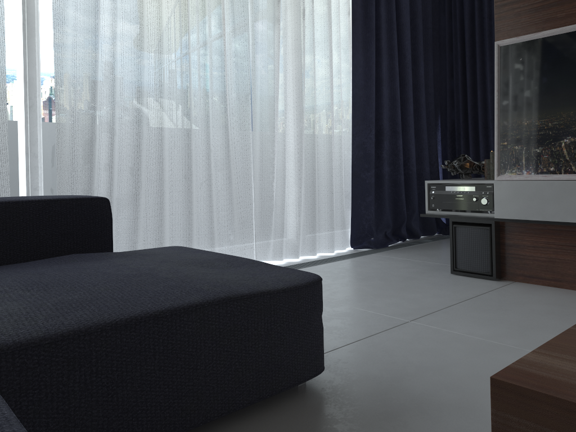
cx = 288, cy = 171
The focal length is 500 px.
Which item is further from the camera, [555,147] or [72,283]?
[555,147]

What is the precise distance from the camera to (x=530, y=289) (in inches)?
90.9

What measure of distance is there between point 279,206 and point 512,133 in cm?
140

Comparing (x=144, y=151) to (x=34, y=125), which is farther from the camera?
(x=144, y=151)

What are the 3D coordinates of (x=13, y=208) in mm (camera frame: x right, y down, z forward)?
(-872, 118, 1576)

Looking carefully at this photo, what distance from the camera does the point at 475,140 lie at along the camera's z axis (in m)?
4.10

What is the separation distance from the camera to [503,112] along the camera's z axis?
2476mm

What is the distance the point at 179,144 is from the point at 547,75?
72.8 inches

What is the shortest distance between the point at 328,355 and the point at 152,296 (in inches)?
27.4

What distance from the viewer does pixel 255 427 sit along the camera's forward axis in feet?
3.66

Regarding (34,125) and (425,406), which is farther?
(34,125)

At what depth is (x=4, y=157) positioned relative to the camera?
2139 millimetres

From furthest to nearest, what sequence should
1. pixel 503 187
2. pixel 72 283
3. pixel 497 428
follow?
pixel 503 187 → pixel 72 283 → pixel 497 428

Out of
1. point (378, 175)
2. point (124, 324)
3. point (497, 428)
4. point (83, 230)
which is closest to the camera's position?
point (497, 428)

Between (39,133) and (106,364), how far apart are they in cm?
170

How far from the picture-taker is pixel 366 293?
2297 mm

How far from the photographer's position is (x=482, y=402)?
3.97ft

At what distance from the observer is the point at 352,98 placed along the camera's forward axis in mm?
3569

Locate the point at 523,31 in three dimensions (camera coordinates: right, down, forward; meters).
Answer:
(1.15, -0.68, 2.42)

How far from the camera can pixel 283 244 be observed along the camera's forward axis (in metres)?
3.11

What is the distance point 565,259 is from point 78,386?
218 cm

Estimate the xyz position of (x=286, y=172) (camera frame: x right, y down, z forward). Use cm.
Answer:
(-1, 0, 320)

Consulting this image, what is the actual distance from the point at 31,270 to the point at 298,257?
6.72 ft
